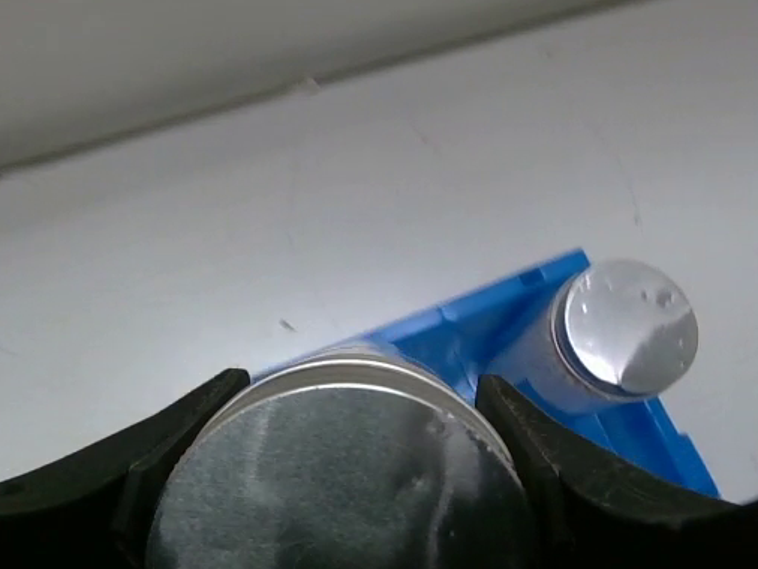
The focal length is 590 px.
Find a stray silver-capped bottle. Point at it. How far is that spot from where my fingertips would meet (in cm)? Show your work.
Where the fingertips would meet: at (361, 386), depth ≈ 14.9 cm
Stray silver-capped bottle: at (611, 343), depth ≈ 23.7 cm
Forward = object depth - fingertip depth = 23.7 - 14.9 = 8.8 cm
Right of the fingertips ≈ 9.8 cm
Down from the fingertips ≈ -0.7 cm
Distance = sqrt(forward^2 + right^2 + down^2) = sqrt(8.8^2 + 9.8^2 + (-0.7)^2) = 13.2 cm
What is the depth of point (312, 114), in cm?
43.8
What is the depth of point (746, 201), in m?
0.441
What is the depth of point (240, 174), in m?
0.419
